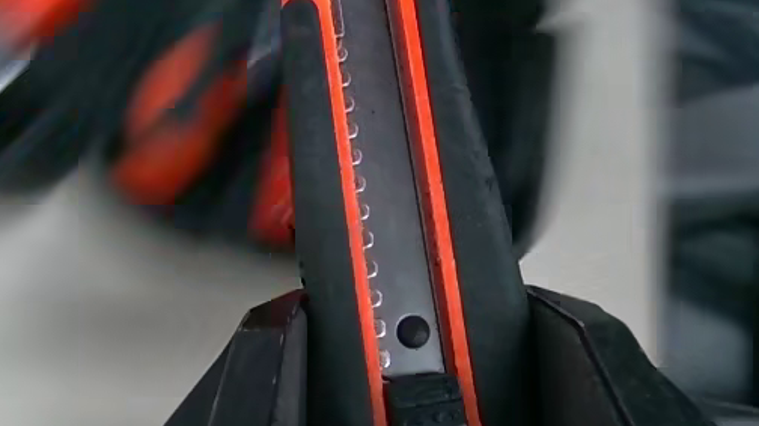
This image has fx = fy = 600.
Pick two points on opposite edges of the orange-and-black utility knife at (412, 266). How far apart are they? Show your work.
Real size ≈ 3.4 cm
Opposite edges: (301, 270), (515, 264)
Size in the image = √((515 − 301)² + (270 − 264)²) = 214 px
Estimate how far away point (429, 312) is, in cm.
9.4
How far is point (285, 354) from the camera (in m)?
0.08
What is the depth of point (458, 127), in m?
0.10
